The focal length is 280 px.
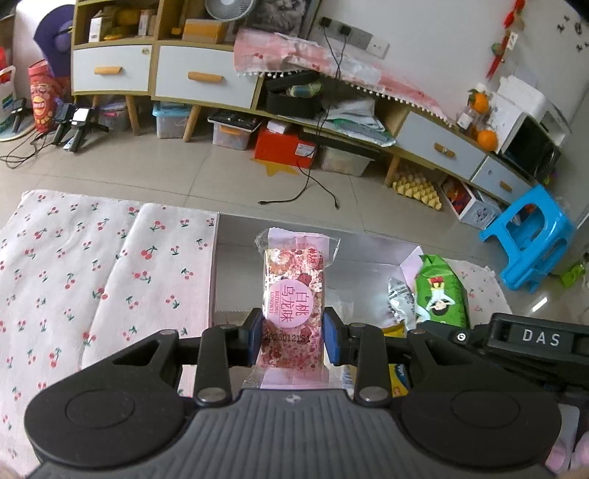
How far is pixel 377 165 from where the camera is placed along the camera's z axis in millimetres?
1202

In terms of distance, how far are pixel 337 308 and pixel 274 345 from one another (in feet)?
0.479

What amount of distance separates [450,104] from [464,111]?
0.191 metres

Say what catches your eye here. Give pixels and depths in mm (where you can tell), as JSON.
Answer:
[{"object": "open white box", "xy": [236, 258], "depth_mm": 274}, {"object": "pink snack bar", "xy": [295, 291], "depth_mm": 143}, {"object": "green snack pack", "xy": [440, 291], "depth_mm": 180}, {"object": "blue plastic stool", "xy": [530, 236]}]

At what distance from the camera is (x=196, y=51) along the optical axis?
0.664m

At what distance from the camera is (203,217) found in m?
0.301

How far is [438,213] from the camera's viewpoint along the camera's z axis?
1.167 m

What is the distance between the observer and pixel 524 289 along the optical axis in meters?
1.036

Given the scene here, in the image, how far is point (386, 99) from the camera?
3.119ft

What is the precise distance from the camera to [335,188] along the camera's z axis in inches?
40.02

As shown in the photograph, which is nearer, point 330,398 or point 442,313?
point 330,398

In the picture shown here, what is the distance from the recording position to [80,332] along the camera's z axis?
176 mm

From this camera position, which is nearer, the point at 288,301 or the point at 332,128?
the point at 288,301

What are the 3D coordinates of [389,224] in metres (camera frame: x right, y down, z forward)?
(0.364, -0.097, 0.978)

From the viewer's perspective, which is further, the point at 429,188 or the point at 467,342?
the point at 429,188

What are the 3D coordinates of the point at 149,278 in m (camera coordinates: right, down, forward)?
(-0.135, 0.026, 0.233)

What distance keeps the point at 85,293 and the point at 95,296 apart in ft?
0.037

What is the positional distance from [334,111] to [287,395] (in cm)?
99.4
